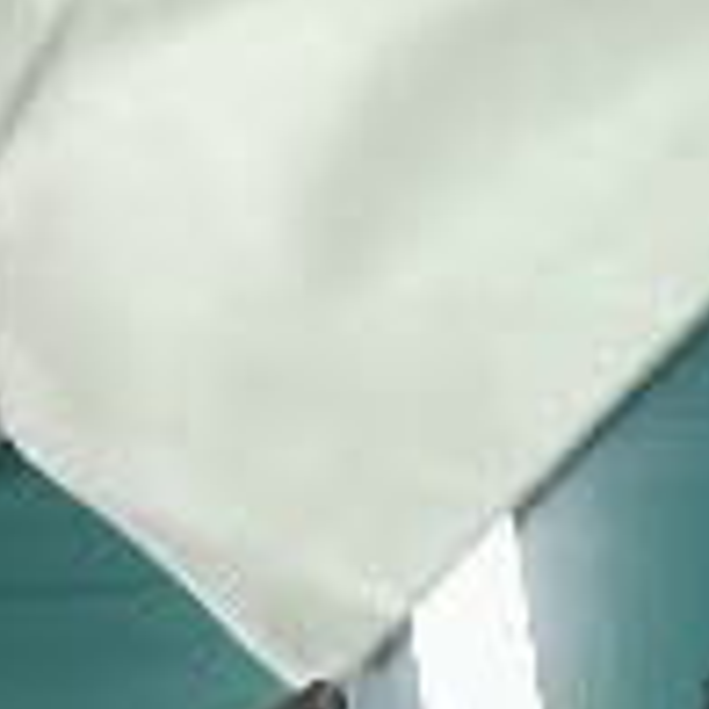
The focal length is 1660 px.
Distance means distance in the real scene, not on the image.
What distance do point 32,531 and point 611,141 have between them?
15.6 centimetres

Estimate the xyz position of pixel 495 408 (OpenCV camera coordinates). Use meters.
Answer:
(0.027, 0.010, 0.316)

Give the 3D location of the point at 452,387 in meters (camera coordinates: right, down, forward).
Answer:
(0.019, 0.006, 0.318)

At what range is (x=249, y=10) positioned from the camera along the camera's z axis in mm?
323

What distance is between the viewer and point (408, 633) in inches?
13.30

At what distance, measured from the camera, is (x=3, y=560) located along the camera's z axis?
1.224 ft

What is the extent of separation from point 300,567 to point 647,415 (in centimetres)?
7.7

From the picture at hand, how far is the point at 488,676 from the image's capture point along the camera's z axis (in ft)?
1.09

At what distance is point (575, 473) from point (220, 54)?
0.347ft

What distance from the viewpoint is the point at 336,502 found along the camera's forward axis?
1.086ft

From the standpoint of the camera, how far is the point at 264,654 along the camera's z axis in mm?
343

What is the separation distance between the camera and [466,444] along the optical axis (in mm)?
319

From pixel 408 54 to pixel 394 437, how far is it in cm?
7.3

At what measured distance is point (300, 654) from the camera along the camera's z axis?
0.34 metres

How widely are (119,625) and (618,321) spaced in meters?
0.13

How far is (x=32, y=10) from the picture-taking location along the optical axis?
13.32 inches

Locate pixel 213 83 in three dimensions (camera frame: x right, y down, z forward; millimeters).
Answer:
(-27, -52, 325)

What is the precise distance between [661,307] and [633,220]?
0.02m
